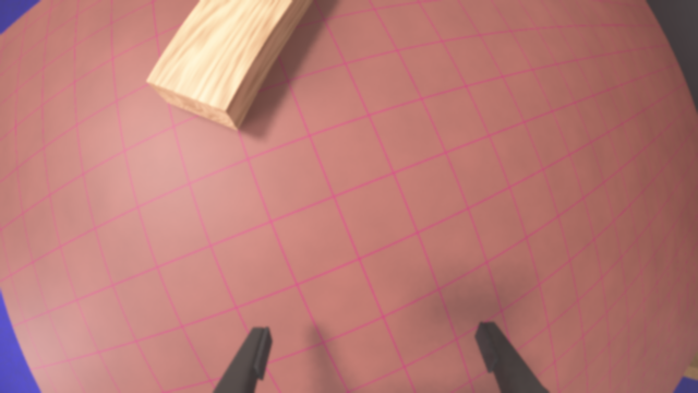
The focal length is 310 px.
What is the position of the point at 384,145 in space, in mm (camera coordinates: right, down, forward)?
(21, -31, 183)

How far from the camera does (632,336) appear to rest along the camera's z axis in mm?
207

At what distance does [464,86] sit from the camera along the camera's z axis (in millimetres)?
197

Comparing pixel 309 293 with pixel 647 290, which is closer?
pixel 309 293

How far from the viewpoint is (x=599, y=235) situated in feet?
0.676

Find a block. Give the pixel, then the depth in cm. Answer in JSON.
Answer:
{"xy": [225, 56], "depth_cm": 14.2}

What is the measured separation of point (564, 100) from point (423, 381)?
0.250 metres

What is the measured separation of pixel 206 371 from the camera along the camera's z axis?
0.503ft

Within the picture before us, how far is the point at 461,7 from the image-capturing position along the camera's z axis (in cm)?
20.6

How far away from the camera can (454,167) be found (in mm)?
189

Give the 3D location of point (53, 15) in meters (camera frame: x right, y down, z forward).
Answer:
(-0.275, -0.168, 0.154)

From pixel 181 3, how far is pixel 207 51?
0.087 meters

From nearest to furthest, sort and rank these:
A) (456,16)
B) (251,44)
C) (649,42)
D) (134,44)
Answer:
(251,44) < (134,44) < (456,16) < (649,42)

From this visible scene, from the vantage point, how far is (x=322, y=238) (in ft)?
0.566

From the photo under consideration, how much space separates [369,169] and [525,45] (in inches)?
7.24

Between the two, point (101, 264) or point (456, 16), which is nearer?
point (101, 264)

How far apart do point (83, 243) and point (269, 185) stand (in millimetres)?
138

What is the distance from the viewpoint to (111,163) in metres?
0.157
